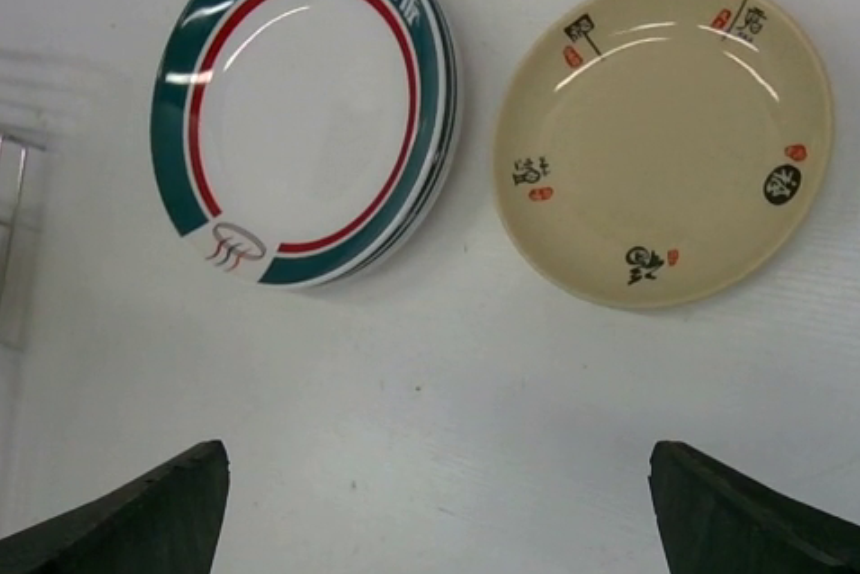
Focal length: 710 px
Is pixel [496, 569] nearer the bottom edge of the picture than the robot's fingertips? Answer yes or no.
Yes
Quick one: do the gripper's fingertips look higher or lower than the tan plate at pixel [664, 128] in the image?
Lower
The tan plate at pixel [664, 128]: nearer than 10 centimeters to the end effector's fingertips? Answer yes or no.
No
